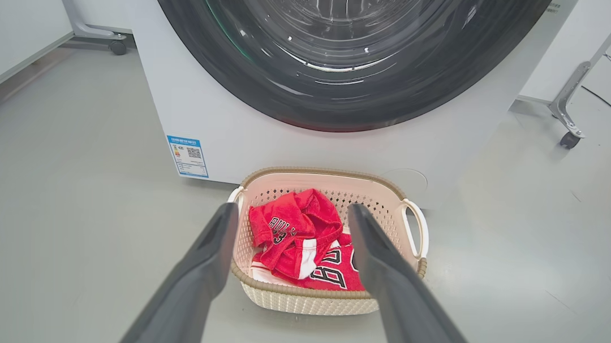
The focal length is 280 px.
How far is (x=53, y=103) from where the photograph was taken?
0.73 meters

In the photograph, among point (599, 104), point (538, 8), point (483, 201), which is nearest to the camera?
point (538, 8)

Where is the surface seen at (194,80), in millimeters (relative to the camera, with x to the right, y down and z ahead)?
(-170, -138, 417)

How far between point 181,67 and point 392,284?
0.43 metres

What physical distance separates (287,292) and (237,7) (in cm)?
35.8

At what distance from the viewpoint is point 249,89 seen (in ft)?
1.26

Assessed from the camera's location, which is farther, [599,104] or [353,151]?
[599,104]

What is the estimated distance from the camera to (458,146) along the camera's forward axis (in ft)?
1.48

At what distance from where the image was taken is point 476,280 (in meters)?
0.50

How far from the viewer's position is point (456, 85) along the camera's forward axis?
0.34m

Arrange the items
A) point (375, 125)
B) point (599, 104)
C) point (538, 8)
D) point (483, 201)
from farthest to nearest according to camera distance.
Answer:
point (599, 104) > point (483, 201) > point (375, 125) > point (538, 8)

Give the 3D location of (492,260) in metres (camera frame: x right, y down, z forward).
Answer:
(0.357, 0.172, 0.536)

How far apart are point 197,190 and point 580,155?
1.09 metres

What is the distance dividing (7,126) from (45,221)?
37.7 centimetres

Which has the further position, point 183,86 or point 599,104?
point 599,104

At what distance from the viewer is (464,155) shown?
46.5 centimetres

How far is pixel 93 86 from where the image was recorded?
2.604 feet

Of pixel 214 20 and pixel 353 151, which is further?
pixel 353 151

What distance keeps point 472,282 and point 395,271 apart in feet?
1.77

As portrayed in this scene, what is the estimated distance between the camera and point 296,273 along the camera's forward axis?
1.344 feet

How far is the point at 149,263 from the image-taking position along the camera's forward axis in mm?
460

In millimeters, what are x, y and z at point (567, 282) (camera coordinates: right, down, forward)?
(495, 210, 520)

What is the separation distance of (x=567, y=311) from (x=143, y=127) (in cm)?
96.5
